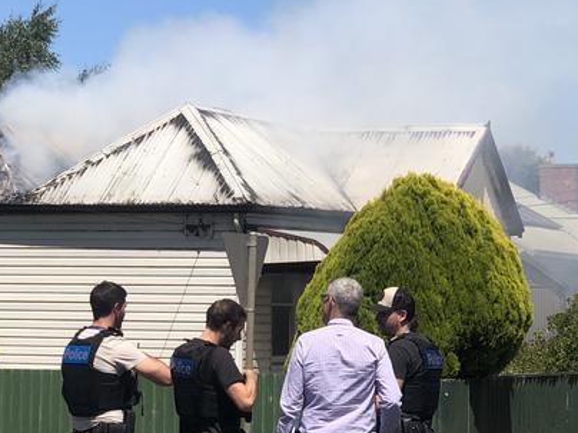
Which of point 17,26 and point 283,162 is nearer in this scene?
point 283,162

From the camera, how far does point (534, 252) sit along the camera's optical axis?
123ft

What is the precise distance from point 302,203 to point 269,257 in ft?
3.81

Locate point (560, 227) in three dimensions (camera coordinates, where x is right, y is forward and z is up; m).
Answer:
(7.97, 42.54, -0.34)

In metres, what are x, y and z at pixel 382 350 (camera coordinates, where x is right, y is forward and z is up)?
(0.48, 7.37, -0.68)

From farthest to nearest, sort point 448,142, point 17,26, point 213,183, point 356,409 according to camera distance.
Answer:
1. point 17,26
2. point 448,142
3. point 213,183
4. point 356,409

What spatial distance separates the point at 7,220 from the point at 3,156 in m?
1.14

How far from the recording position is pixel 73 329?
1878cm

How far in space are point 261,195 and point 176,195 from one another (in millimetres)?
1068

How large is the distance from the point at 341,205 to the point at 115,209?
3186 millimetres

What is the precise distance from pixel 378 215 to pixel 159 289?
6.23m

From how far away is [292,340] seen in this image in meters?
18.6

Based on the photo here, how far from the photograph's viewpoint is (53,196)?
18740mm

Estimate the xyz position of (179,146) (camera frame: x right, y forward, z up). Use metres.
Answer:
(-1.43, 19.07, 0.91)

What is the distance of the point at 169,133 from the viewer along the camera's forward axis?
19436mm

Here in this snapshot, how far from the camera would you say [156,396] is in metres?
13.9

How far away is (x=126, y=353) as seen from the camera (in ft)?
25.7

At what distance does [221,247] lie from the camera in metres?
18.0

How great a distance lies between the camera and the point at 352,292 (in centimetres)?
749

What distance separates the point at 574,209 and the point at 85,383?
69468 millimetres

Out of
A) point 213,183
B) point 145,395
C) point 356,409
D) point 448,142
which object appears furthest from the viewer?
point 448,142

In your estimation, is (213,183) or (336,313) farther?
(213,183)

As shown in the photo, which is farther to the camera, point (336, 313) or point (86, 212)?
point (86, 212)
